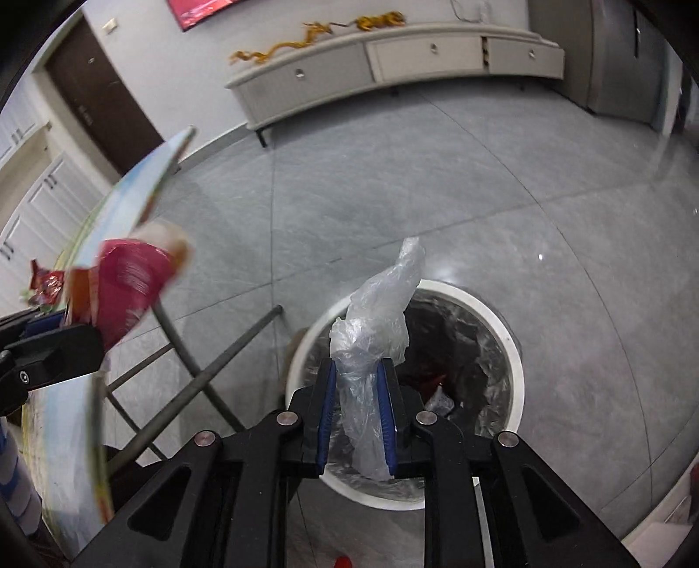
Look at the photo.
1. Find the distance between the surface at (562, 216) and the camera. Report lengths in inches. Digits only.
22.4
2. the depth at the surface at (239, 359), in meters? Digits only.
0.611
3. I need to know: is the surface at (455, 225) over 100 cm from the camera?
no
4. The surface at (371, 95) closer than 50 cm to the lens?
no
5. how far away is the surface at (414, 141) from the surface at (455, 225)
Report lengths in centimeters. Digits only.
45.3
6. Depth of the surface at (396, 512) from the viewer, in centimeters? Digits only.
37.7
